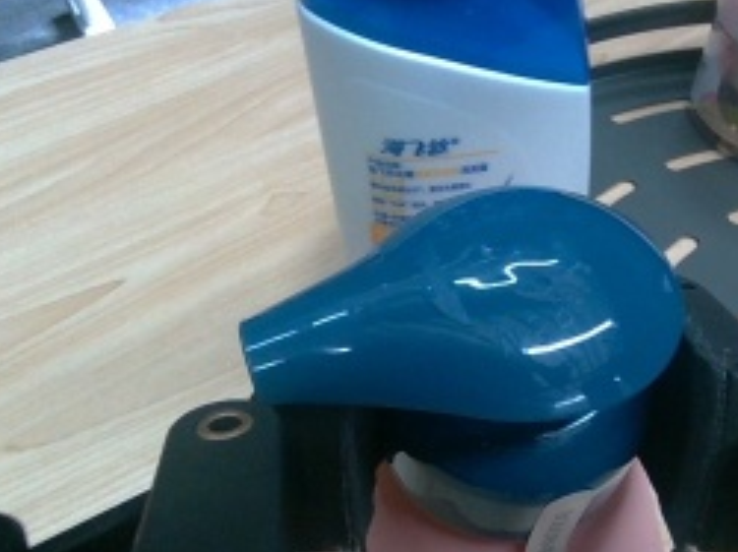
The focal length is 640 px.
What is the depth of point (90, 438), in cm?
21.8
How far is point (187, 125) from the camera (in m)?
0.321
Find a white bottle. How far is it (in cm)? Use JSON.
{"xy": [456, 107], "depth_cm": 11.5}
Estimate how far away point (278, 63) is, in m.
0.355
